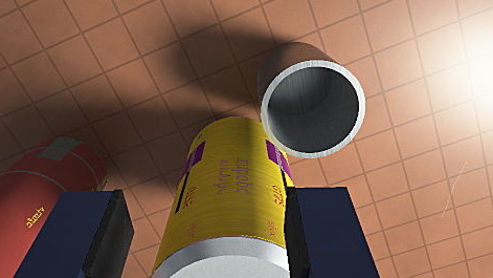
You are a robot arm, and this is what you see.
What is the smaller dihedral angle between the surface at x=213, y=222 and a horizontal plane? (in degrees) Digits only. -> 90
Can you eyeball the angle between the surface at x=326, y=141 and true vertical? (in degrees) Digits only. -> 0
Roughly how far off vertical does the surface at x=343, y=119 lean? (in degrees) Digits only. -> 0
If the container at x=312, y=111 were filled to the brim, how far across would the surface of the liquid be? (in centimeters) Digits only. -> 4.4
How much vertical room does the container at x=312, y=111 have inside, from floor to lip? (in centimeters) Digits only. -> 5.2
